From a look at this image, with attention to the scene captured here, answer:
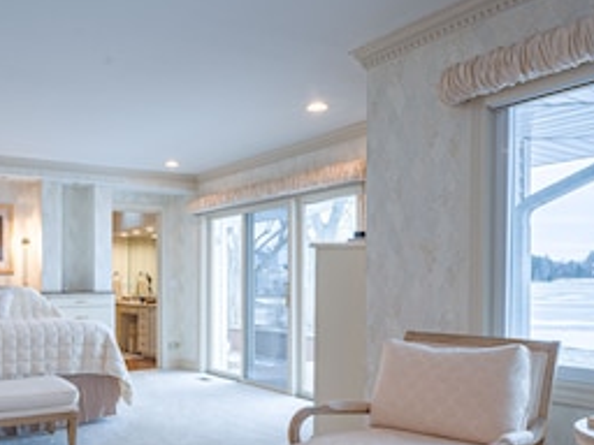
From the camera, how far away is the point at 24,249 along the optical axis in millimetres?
7206

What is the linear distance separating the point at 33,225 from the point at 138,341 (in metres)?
2.81

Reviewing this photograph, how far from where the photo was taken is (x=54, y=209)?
7336mm

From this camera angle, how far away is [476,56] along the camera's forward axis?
3.24 m

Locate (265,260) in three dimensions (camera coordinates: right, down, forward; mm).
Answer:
(-399, 472, 7095)

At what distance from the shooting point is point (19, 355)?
450 cm

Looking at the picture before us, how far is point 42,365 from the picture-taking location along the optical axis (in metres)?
4.60

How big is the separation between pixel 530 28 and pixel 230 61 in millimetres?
1795

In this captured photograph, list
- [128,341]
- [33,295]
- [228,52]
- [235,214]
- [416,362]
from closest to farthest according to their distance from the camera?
[416,362] → [228,52] → [33,295] → [235,214] → [128,341]

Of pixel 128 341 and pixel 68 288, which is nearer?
pixel 68 288

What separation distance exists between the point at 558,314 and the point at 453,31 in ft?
5.07

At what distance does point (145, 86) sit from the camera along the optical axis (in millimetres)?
4588

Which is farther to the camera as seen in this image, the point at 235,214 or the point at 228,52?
the point at 235,214

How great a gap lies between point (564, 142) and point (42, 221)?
5964mm

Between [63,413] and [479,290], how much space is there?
9.27 feet

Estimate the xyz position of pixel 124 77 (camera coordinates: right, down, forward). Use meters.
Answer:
(-1.24, -0.99, 4.37)

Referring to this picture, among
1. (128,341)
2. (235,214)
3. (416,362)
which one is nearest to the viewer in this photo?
(416,362)

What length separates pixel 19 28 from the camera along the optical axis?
11.5 ft

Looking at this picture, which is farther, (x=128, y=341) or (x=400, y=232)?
(x=128, y=341)

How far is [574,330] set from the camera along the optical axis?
301 centimetres

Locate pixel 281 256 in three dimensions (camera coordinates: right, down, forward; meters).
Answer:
(-0.20, 0.40, 6.80)

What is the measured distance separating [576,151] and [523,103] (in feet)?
1.13

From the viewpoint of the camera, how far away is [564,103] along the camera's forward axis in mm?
3226
